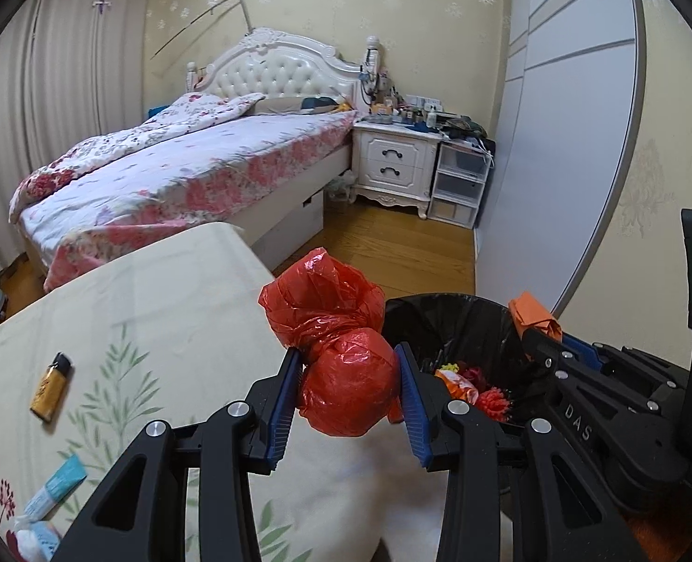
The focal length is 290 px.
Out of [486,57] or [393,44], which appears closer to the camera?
[486,57]

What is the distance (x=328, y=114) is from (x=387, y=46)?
74.8 centimetres

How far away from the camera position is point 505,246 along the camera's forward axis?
36.69 inches

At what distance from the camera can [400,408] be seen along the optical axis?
0.102 metres

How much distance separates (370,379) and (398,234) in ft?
5.226

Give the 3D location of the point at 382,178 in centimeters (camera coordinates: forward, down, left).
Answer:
(172.8, -65.3, -23.0)

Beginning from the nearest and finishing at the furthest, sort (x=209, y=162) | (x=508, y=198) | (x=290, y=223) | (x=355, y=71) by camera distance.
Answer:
(x=209, y=162) < (x=508, y=198) < (x=290, y=223) < (x=355, y=71)

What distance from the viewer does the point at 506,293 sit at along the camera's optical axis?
31.41 inches

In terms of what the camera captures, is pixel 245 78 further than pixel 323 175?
Yes

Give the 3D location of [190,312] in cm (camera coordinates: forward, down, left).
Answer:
(24.3, 3.0, 14.8)

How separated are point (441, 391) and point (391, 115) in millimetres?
1997

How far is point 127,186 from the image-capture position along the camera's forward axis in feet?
1.859

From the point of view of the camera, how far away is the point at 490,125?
5.327ft

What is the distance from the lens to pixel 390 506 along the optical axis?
0.422 ft

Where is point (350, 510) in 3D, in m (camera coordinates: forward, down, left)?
(0.127, 0.134, -0.003)

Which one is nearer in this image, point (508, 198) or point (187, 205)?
point (187, 205)

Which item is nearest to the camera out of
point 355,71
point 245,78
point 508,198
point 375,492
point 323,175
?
point 375,492

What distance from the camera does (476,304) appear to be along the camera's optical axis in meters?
0.368

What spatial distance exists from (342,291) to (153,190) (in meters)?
0.685

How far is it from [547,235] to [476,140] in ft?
4.037

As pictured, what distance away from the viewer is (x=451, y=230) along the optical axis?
172.3 cm

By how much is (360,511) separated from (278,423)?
0.364 ft

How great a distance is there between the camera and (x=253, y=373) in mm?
199
